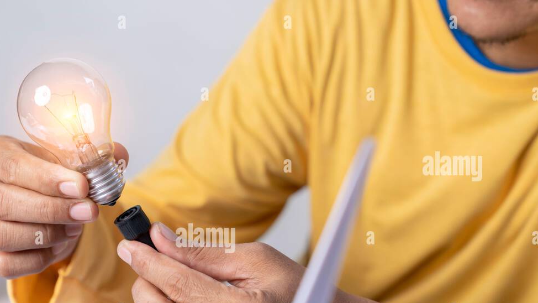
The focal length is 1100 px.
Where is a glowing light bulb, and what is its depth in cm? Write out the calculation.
Position in the image: (73, 122)
Edge pixels: (42, 63), (114, 203)
Size in pixels = sqrt((114 - 42)^2 + (203 - 63)^2) = 157 px
Real size ≈ 10.6 cm
Distance from the camera = focal length * real size / size in pixels = 1100 * 10.6 / 157 = 74.3 cm
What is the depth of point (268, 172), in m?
1.02
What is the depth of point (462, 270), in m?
0.94
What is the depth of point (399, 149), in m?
0.94
